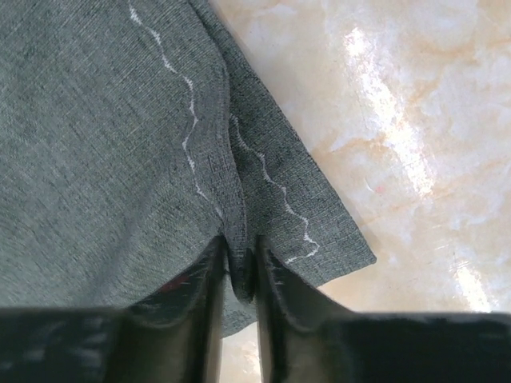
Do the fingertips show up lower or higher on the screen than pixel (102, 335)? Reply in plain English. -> The fingertips are higher in the frame.
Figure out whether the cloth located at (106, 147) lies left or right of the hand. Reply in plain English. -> For the cloth, it's left.
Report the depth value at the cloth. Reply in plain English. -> It's roughly 169 mm from the lens.
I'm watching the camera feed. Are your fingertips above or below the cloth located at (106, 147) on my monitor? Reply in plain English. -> In the shot, the fingertips are below the cloth located at (106, 147).
